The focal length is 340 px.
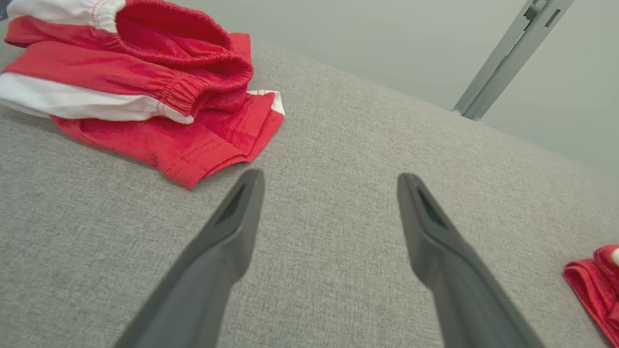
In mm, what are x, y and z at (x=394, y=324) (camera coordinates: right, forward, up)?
(47, 185, -83)

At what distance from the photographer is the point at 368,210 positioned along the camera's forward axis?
235mm

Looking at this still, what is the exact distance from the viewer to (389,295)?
0.195 m

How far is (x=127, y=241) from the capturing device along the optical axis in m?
0.174

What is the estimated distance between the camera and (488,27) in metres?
0.613

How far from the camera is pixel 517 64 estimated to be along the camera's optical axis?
650mm

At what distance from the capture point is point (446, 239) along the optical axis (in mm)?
76

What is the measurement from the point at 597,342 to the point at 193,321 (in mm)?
276

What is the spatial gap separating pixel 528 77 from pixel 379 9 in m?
0.343

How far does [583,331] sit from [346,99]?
26.7 cm

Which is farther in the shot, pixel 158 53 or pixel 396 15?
pixel 396 15

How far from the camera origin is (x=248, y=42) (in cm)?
30.3

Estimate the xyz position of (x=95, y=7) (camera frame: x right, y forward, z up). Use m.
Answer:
(-0.126, 0.193, 0.098)

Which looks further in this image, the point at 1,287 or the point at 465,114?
the point at 465,114

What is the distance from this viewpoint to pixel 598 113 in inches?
27.01

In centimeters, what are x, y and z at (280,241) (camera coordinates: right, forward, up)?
(-1.7, 19.8, -4.0)

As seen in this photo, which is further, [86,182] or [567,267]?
[567,267]

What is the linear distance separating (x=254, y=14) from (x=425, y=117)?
439mm

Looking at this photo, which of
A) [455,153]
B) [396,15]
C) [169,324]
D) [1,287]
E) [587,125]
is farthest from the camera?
[587,125]

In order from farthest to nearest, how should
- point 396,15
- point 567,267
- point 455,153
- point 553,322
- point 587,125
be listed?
1. point 587,125
2. point 396,15
3. point 455,153
4. point 567,267
5. point 553,322

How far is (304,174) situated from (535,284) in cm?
18.4

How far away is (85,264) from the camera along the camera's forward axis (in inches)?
6.35

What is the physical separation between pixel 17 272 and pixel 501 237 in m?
0.302
